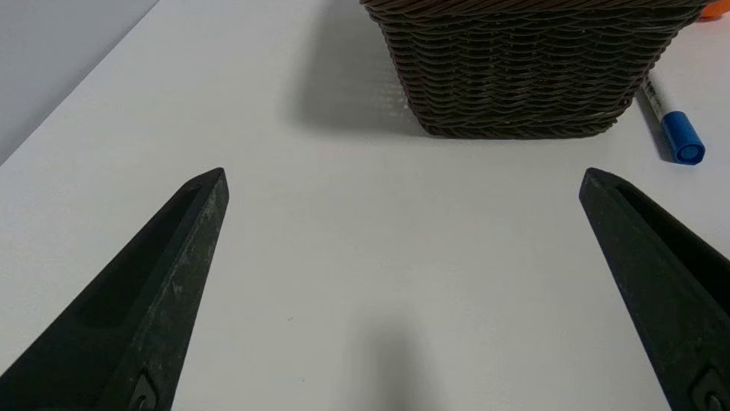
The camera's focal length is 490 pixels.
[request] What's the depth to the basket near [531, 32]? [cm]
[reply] In camera coordinates, the basket near [531, 32] has a depth of 27.6 cm.
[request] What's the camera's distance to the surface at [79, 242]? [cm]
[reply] The camera is separated from the surface at [79, 242] by 29.4 cm.
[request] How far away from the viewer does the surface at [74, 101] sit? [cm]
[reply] The camera sees the surface at [74, 101] at a depth of 40.8 cm.
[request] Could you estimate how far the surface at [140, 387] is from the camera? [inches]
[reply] The range from the camera to the surface at [140, 387] is 3.2 in.
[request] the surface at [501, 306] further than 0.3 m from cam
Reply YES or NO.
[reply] NO
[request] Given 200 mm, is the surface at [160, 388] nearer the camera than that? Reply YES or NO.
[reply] YES
